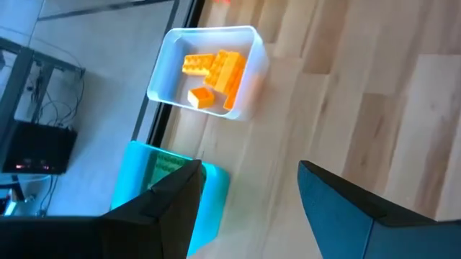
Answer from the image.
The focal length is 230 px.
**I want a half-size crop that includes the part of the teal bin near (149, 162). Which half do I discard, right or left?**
right

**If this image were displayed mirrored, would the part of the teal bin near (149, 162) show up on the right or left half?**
right

